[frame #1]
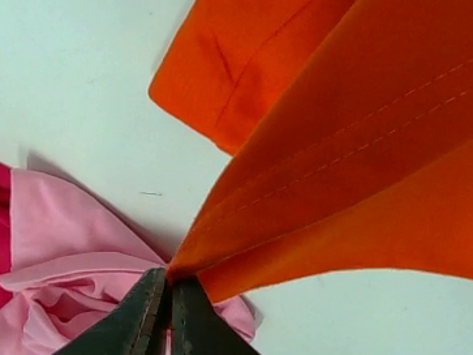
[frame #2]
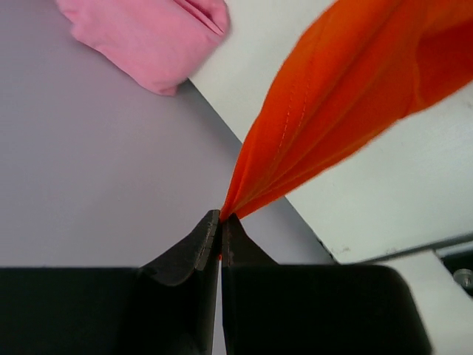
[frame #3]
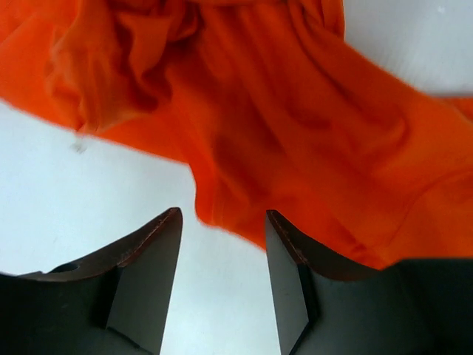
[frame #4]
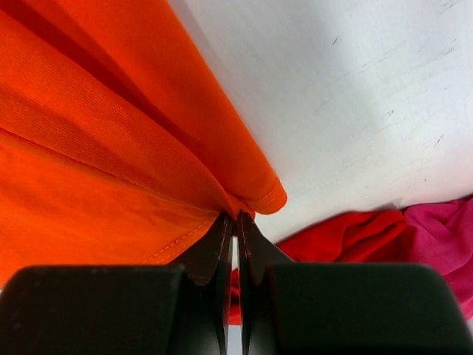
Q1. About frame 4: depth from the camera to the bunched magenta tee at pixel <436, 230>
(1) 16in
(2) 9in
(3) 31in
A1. 2

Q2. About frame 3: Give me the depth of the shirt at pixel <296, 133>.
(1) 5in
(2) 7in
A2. 2

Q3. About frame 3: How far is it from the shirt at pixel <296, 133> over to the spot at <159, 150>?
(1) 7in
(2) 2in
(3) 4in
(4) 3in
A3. 3

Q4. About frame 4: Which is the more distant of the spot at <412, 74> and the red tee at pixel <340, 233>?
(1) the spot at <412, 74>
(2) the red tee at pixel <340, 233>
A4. 2

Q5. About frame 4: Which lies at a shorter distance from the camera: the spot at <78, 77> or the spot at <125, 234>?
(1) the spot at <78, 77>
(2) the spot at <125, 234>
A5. 1

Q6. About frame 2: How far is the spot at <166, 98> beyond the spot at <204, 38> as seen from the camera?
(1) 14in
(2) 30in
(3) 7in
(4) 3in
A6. 4

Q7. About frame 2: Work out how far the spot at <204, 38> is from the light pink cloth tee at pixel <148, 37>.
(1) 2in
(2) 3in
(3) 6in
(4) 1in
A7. 2

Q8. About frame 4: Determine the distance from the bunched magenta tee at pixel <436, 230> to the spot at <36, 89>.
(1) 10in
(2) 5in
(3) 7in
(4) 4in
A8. 1

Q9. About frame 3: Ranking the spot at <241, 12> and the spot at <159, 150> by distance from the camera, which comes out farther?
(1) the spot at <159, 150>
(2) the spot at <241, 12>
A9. 1

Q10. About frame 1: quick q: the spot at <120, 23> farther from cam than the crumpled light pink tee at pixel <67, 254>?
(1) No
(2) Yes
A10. 1

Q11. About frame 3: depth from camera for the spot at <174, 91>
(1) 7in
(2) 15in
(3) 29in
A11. 1

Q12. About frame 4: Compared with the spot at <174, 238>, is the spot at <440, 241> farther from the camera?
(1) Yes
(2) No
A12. 1

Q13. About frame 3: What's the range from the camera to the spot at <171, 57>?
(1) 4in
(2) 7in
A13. 2

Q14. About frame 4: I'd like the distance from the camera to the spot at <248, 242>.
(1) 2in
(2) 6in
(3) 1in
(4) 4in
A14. 4

